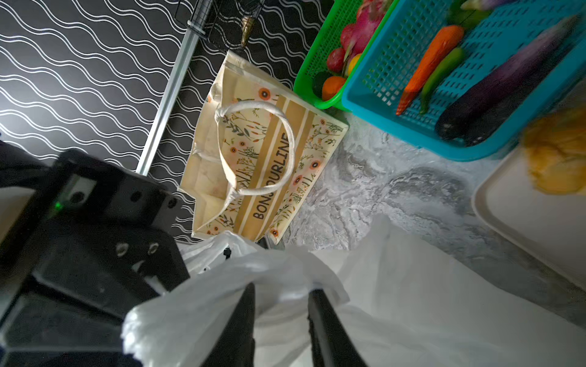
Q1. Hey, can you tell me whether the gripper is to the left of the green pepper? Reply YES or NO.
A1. YES

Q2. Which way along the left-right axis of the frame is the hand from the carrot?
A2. left

